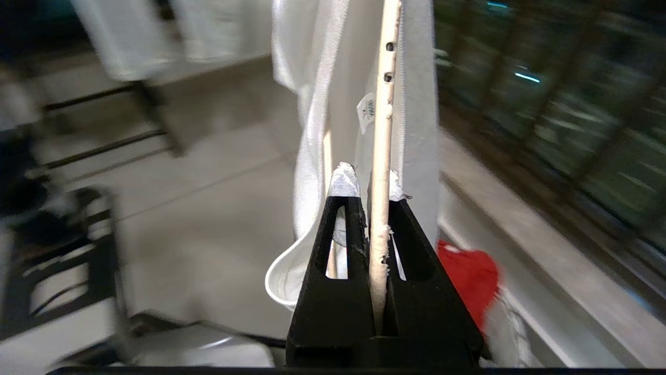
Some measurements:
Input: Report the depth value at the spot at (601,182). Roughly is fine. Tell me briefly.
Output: 619mm or so.
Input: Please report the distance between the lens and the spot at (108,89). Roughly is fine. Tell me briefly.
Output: 1448mm or so.
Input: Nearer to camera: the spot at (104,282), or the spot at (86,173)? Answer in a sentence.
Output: It looks like the spot at (104,282) is nearer.
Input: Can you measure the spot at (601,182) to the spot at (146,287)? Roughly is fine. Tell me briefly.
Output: 1130mm
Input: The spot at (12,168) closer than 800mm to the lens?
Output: Yes
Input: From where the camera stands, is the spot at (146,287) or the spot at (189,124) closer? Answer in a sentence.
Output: The spot at (146,287) is in front.
